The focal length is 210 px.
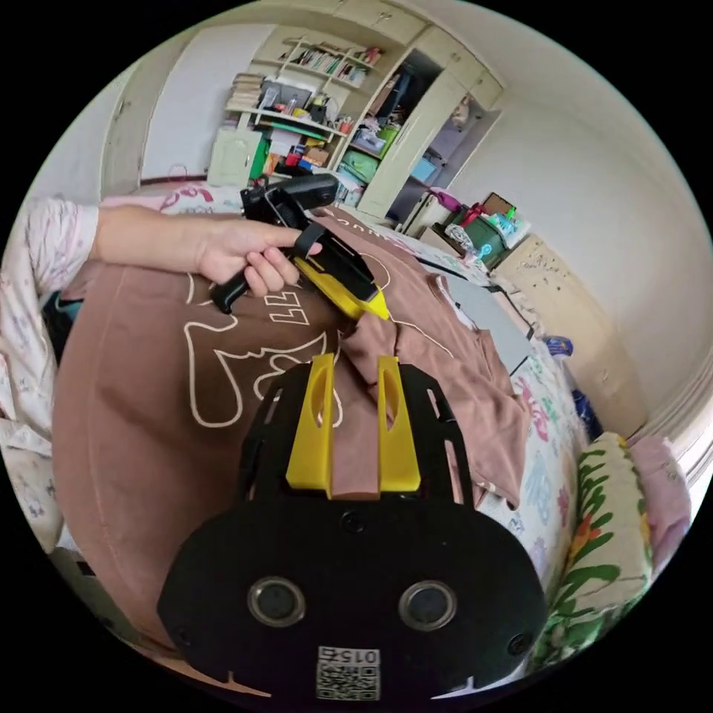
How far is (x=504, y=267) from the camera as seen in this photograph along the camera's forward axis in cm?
205.8

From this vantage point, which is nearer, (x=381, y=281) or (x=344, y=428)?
(x=344, y=428)

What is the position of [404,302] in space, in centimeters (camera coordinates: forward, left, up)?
(50.8, -12.7, 14.6)

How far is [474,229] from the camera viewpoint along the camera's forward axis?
6.378ft

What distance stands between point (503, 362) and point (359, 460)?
2.302 feet

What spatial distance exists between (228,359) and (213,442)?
4.05 inches

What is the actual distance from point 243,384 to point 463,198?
3.61 m

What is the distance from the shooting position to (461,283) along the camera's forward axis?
1040 millimetres

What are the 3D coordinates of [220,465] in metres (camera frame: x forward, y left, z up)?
(0.168, 0.132, -0.103)

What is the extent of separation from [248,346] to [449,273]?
113.9 centimetres

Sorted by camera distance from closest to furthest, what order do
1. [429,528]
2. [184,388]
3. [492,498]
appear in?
[429,528] → [184,388] → [492,498]

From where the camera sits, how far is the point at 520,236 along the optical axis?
71.76 inches

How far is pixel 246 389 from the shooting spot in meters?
0.22

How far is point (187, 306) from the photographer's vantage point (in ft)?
0.80

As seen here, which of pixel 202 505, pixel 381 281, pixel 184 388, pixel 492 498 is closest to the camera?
pixel 202 505

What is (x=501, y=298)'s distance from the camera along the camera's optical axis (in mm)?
1547

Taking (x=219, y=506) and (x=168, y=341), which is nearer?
(x=219, y=506)

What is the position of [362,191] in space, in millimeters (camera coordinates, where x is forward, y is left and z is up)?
(2567, -119, 2554)

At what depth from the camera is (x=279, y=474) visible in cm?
6.1

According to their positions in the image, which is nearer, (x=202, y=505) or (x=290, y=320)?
(x=202, y=505)

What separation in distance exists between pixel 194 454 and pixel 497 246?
9.728ft

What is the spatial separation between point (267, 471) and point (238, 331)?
0.25m

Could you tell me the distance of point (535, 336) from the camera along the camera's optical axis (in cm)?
149.2
